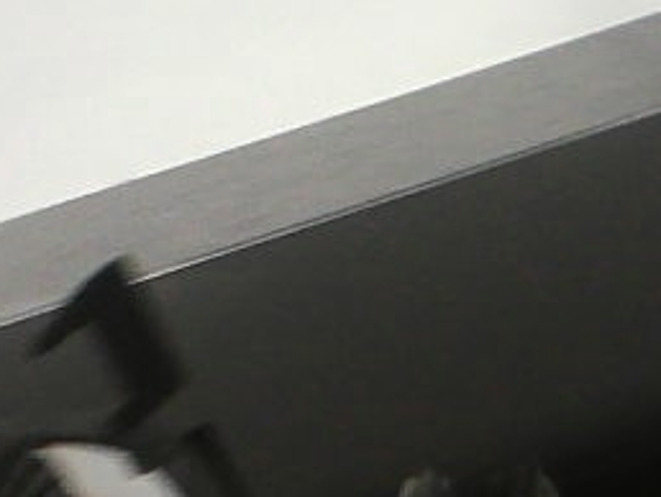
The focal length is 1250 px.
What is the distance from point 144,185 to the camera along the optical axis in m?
0.544

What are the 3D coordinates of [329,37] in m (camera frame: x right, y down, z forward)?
(-0.001, -0.097, 0.576)

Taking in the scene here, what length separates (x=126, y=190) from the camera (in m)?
0.544

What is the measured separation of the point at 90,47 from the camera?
1.869ft

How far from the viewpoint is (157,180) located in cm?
54.6

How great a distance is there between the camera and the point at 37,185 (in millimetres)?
599

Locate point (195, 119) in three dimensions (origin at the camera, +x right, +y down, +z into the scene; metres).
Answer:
(-0.061, -0.060, 0.590)

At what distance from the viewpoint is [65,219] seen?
1.768ft

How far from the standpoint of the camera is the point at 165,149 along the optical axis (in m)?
0.596

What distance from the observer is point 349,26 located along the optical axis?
22.58 inches

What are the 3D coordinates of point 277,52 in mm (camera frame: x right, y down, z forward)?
(-24, -89, 575)

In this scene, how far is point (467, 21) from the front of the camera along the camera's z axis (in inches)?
22.61

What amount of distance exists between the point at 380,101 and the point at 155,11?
108 millimetres
